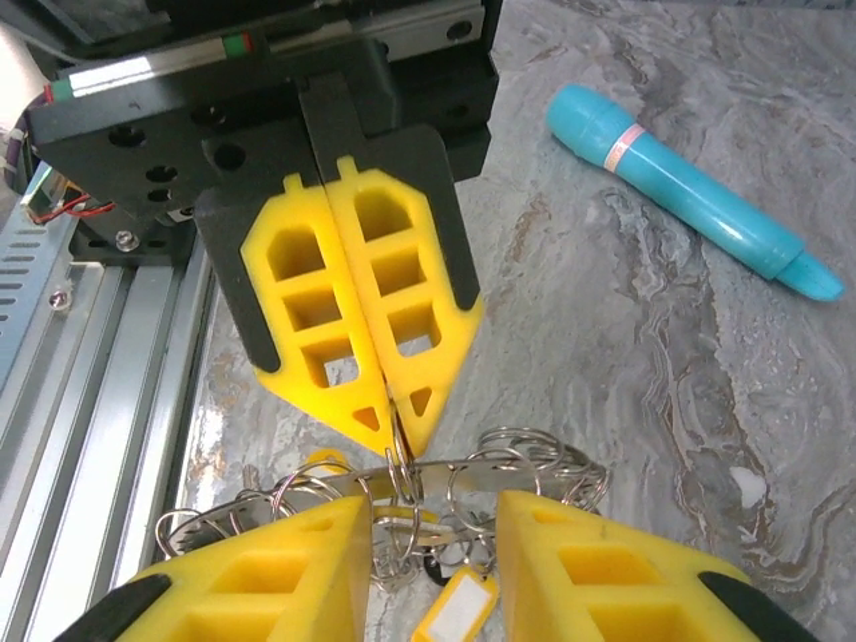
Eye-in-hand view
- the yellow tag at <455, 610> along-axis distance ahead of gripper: 8.6 cm
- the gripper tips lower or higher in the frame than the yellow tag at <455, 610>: higher
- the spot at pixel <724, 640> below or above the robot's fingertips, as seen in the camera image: below
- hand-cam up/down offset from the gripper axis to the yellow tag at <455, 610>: 14.5 cm down
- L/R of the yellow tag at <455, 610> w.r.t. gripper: right
